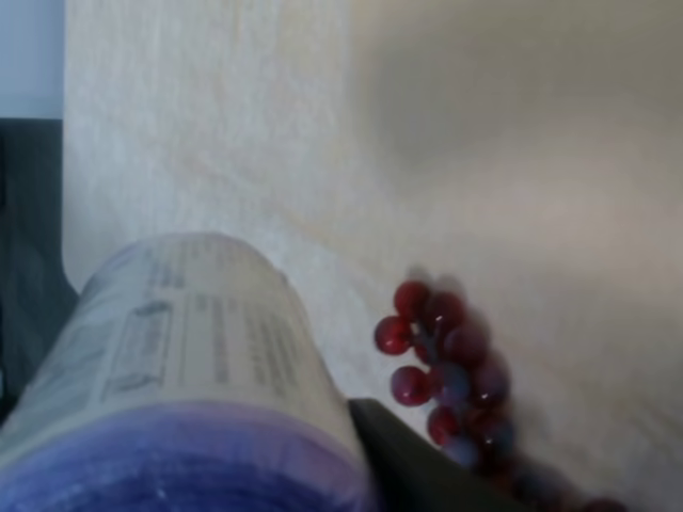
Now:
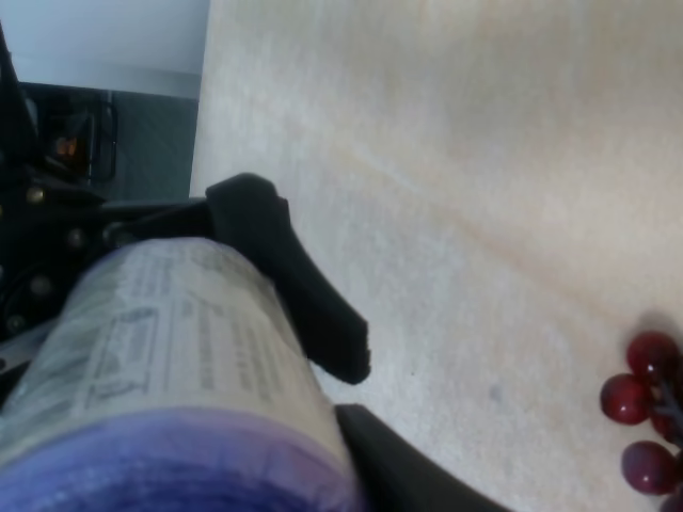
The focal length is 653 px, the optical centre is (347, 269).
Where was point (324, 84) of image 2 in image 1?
[168, 99]
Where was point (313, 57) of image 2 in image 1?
[156, 75]
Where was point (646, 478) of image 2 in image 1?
[406, 394]
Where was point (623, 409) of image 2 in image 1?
[390, 343]
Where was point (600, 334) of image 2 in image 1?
[384, 290]
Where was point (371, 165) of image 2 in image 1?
[212, 169]
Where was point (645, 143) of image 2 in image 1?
[398, 135]
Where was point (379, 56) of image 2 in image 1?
[208, 72]
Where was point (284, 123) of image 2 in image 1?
[138, 136]
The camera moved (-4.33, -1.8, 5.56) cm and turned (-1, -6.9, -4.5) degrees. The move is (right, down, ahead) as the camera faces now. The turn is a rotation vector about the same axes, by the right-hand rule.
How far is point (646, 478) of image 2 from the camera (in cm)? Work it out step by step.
In image 1: (406, 394)
Lens distortion: small
Corrected for the turn = (406, 394) rotated by (1, 6.9, 4.5) degrees = (476, 392)
Disparity in x = 476 - 646 = -170 px
Pixels from centre = 476 - 347 = 129 px
Depth = (focal length * move right - pixels from centre * move ahead) / disparity = (653 * (-4.33) - 129 * 5.56) / (-170) = (-2827.49 - 717.24) / (-170) = -3544.73 / (-170) = 20.9 cm
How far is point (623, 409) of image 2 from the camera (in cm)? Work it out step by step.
In image 1: (390, 343)
Lens distortion: small
Corrected for the turn = (390, 343) rotated by (1, 6.9, 4.5) degrees = (464, 339)
Disparity in x = 464 - 623 = -159 px
Pixels from centre = 464 - 347 = 117 px
Depth = (focal length * move right - pixels from centre * move ahead) / disparity = (653 * (-4.33) - 117 * 5.56) / (-159) = (-2827.49 - 650.52) / (-159) = -3478.01 / (-159) = 21.9 cm
